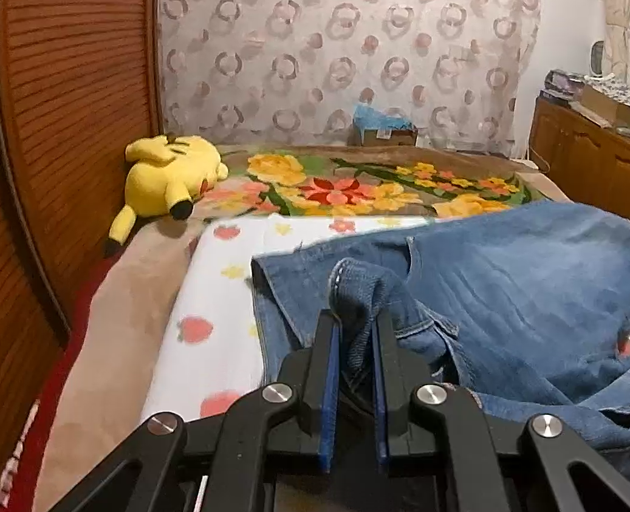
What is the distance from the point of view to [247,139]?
1.985 m

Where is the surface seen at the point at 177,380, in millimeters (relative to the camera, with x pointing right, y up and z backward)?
(-107, -96, -268)

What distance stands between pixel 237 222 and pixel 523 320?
0.340 m

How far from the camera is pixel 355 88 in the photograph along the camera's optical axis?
186.3 cm

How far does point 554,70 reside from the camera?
168.5cm

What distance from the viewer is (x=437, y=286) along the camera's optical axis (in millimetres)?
340

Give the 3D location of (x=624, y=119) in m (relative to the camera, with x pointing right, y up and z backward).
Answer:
(1.488, 0.648, -1.289)

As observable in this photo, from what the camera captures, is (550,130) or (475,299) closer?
(475,299)

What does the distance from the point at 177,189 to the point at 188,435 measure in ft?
2.757

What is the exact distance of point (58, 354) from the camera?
0.616m

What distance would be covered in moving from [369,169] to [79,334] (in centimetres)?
100.8

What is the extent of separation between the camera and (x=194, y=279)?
0.368m

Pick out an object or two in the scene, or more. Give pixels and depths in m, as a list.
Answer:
- flower-print sheet [207, 308]: 0.336 m

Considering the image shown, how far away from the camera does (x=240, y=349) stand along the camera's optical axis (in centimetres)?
30.0

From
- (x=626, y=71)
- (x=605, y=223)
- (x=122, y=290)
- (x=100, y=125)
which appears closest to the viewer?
(x=605, y=223)

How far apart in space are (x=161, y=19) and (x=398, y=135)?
1427 millimetres

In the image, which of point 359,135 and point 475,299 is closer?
point 475,299

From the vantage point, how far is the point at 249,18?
1.634 metres
